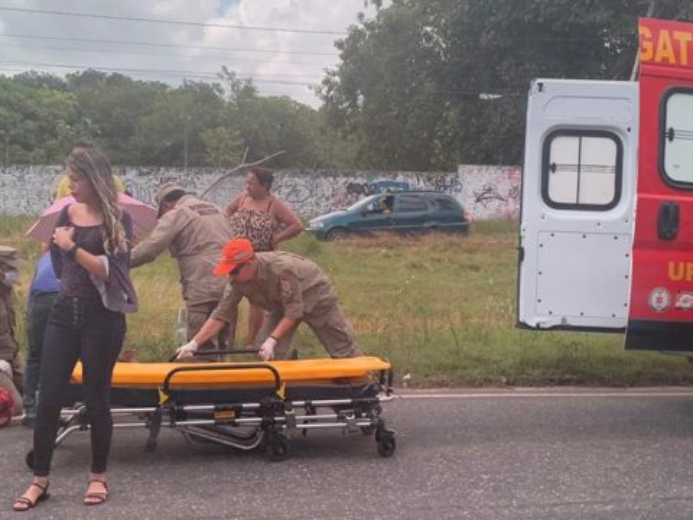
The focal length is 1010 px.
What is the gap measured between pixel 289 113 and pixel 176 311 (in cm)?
5237

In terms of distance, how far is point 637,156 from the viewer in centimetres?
600

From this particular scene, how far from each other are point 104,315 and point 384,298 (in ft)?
27.1

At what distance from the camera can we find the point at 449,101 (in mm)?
33776

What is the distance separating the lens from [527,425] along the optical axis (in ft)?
20.9

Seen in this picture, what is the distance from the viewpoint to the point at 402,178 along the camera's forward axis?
33.8 metres

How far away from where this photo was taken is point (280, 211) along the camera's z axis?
7.63 meters

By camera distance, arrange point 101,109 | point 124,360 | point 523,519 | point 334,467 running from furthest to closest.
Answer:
1. point 101,109
2. point 124,360
3. point 334,467
4. point 523,519

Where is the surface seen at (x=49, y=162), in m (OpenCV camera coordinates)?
(-15.78, -5.18, 53.84)

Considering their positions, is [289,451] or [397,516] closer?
[397,516]

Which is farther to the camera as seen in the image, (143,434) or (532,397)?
(532,397)

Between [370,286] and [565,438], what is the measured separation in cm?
821

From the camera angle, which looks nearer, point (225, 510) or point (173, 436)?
point (225, 510)

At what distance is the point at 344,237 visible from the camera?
24.3 m

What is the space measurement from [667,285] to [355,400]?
1978 millimetres

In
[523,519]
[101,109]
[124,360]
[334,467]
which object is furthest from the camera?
[101,109]

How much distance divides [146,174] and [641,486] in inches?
1182

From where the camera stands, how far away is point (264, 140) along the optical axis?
5985 cm

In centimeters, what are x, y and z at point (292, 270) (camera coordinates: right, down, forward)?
(-31, 6, 588)

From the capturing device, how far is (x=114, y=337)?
4.72m

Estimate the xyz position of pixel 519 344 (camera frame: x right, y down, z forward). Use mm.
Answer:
(1524, 746, 8935)

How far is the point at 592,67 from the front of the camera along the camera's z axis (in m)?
29.9

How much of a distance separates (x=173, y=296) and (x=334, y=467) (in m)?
6.52
